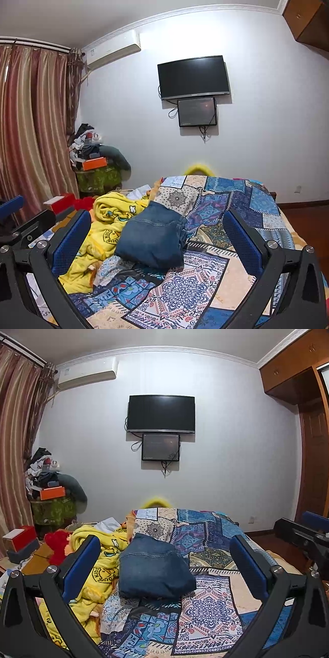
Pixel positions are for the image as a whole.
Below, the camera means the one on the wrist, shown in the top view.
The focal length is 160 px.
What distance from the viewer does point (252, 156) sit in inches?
57.62

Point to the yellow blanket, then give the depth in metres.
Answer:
(110,210), 0.691 metres

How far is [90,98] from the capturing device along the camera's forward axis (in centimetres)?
196.9

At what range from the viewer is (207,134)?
1579 millimetres

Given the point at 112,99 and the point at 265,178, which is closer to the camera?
the point at 265,178

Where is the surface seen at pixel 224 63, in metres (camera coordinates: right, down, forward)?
(0.649, -1.054, 1.305)

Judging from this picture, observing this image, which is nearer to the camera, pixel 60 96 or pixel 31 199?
pixel 31 199

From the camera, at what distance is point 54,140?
1.574 meters

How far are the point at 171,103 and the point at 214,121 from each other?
503 mm

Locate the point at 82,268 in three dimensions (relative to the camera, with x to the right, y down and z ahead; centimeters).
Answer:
(-29.8, 38.5, 42.4)

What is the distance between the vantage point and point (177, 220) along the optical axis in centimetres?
56.2

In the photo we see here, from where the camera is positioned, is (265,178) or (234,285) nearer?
(234,285)

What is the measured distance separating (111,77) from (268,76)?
1925 millimetres

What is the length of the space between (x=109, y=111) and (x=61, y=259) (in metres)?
2.099

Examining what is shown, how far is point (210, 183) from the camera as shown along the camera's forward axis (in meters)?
0.925

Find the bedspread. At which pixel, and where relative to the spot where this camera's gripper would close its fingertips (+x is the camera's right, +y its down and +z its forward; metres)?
(186, 286), offset (0.073, 0.300, 0.209)

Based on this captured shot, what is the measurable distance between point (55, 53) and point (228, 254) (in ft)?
8.905

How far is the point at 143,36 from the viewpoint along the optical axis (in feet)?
4.878

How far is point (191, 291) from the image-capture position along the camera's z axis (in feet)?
1.041
